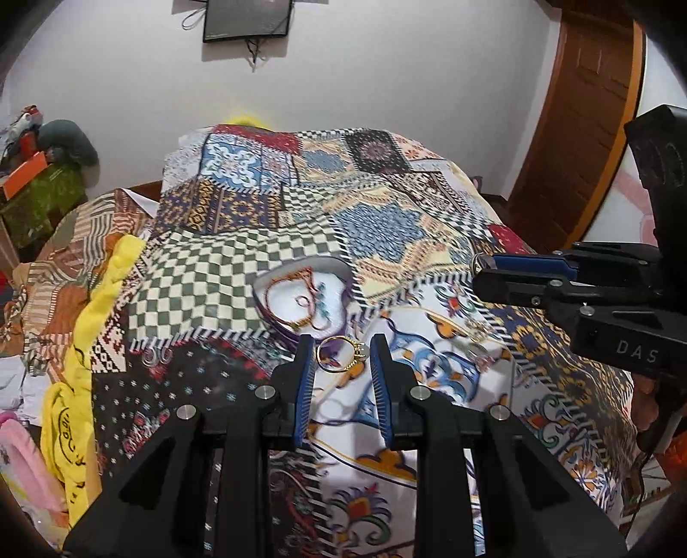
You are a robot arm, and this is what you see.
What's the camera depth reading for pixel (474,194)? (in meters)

0.614 meters

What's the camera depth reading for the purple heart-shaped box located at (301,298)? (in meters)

0.243 meters

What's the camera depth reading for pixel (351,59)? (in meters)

1.000 meters

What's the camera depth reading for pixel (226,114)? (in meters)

1.038 meters

